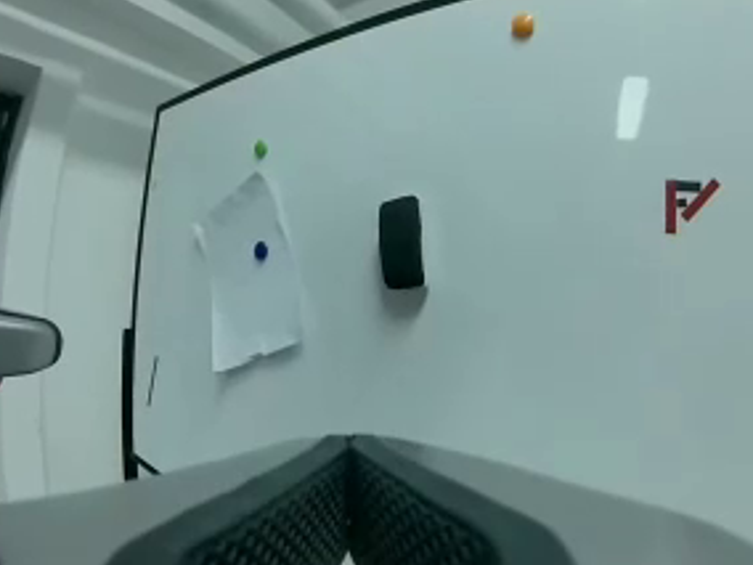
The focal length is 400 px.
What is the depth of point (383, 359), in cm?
51.5
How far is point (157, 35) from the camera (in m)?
1.12
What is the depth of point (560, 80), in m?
0.43
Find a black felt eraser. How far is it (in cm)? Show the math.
Location: (399, 216)
Opposite edges: (401, 197), (401, 287)
Size in pixels = 287 - 197 = 90 px
Actual size ≈ 11.1 cm
Distance from the camera = focal length * actual size / size in pixels = 400 * 11.1 / 90 = 49.3 cm
